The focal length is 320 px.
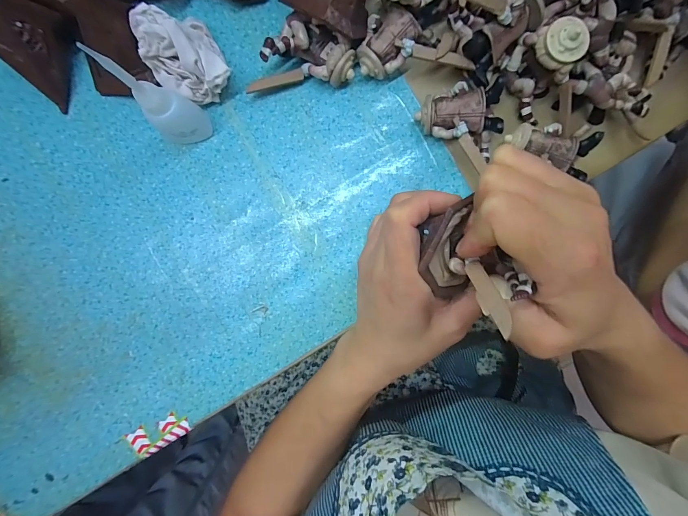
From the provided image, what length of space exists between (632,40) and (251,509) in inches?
17.98

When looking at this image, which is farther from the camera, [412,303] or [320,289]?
[320,289]

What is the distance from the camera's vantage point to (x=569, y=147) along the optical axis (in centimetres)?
22.7

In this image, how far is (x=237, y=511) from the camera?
26.4 centimetres

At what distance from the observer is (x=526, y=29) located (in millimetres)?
223

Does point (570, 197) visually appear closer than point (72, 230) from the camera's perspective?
Yes

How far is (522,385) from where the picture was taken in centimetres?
34.5

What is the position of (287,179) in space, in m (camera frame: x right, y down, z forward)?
(-0.046, -0.064, 0.257)

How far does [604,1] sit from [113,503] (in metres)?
1.086

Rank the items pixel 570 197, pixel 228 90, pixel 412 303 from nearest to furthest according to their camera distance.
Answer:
1. pixel 570 197
2. pixel 412 303
3. pixel 228 90

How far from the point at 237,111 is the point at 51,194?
168 mm

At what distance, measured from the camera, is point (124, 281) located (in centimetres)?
26.2

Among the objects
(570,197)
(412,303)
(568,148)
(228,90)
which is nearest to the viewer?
(570,197)

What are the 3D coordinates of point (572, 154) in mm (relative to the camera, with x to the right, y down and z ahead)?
(164, -74, 227)

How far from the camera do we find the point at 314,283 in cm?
26.2

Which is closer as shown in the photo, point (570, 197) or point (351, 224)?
point (570, 197)

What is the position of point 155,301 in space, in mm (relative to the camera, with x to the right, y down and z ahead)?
(-156, 36, 263)

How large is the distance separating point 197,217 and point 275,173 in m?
0.073

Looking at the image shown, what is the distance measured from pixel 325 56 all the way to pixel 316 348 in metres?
0.226

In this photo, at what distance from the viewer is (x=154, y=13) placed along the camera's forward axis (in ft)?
0.694

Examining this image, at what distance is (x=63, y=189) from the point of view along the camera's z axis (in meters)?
0.260

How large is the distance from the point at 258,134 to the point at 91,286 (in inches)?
7.32

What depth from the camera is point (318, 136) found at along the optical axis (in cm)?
25.5
